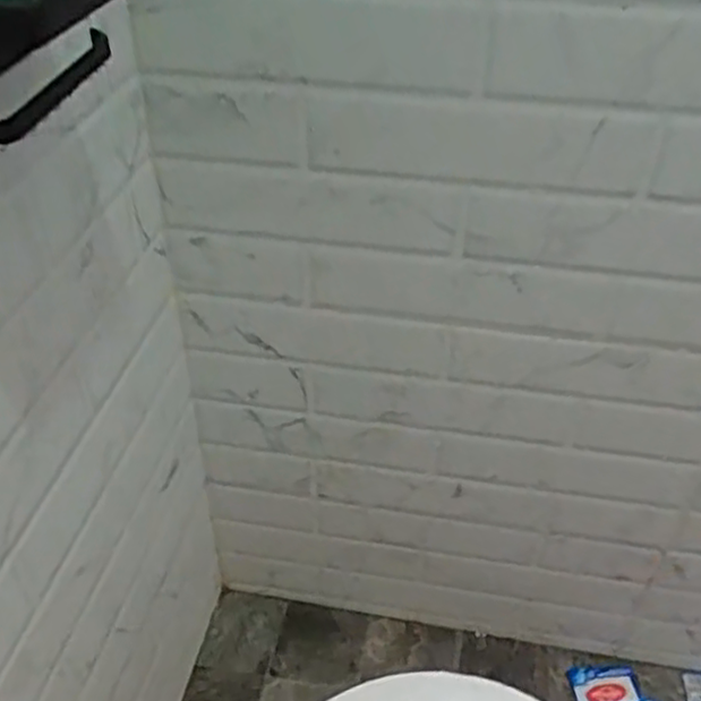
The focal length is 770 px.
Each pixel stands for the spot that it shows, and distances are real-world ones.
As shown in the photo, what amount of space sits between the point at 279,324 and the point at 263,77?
0.254 m

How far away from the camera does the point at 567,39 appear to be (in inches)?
24.56

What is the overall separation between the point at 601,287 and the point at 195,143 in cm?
39.8

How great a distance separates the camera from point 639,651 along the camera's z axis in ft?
3.493

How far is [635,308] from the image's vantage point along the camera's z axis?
74.4 cm

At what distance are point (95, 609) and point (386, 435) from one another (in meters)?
0.376

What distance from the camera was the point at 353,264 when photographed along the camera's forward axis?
2.524 ft

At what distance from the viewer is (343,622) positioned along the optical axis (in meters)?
1.093

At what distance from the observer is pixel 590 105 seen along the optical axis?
649 millimetres

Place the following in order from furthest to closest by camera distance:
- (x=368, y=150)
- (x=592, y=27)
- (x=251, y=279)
(x=251, y=279), (x=368, y=150), (x=592, y=27)

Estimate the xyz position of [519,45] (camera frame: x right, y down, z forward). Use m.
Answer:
(0.131, -0.235, 0.634)

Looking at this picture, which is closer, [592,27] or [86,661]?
[592,27]

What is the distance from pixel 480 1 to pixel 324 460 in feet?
1.730

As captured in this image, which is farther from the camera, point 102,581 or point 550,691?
point 550,691

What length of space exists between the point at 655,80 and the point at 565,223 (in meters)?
0.132

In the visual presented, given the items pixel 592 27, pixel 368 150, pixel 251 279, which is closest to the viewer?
pixel 592 27

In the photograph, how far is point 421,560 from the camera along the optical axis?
40.30 inches

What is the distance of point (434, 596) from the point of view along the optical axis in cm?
106.5

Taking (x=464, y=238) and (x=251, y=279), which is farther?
(x=251, y=279)

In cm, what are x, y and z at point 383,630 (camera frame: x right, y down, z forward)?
(4.8, 41.1, 109.1)

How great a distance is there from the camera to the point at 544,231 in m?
0.719

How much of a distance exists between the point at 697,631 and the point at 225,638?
0.664 meters

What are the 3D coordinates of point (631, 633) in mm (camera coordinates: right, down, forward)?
(395, 398, 1047)
